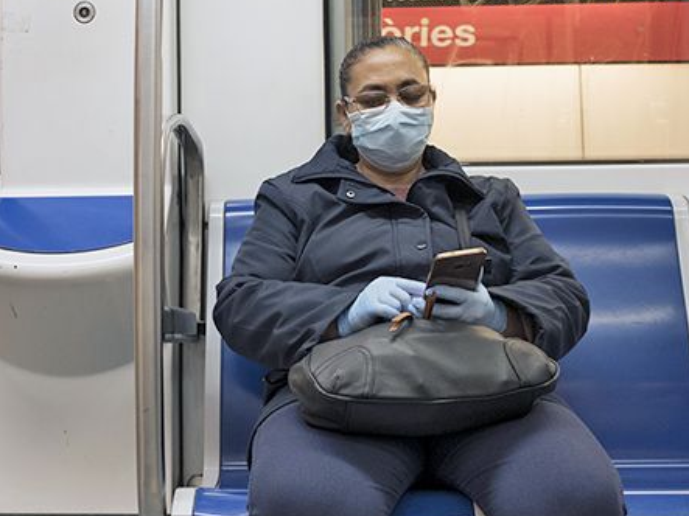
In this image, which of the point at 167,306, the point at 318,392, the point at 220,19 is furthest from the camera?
the point at 220,19

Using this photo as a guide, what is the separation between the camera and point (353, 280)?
89.8 inches

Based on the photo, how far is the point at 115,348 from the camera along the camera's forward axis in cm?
262

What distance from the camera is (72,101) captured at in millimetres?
2735

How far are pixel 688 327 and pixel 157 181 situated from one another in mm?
1337

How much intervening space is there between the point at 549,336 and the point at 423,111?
1.74 feet

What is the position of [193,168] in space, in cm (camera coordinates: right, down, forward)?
(-35, -21, 272)

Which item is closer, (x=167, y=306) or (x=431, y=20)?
(x=167, y=306)

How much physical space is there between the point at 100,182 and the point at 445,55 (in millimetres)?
1050

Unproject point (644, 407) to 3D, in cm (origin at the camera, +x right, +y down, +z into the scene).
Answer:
(65, 32, 263)

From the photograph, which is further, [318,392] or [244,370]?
[244,370]

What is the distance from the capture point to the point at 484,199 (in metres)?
2.45

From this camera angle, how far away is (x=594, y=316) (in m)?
2.69

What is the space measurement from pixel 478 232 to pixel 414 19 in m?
1.01

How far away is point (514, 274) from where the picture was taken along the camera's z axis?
91.9 inches

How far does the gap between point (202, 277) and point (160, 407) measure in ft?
2.44

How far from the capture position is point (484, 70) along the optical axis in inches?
127

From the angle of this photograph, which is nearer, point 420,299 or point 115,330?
point 420,299

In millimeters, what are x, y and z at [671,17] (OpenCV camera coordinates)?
(879, -650, 3222)

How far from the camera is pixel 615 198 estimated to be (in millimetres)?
2815

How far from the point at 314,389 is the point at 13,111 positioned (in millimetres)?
1230

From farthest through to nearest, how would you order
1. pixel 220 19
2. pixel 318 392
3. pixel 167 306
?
1. pixel 220 19
2. pixel 167 306
3. pixel 318 392

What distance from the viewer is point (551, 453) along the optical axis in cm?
198
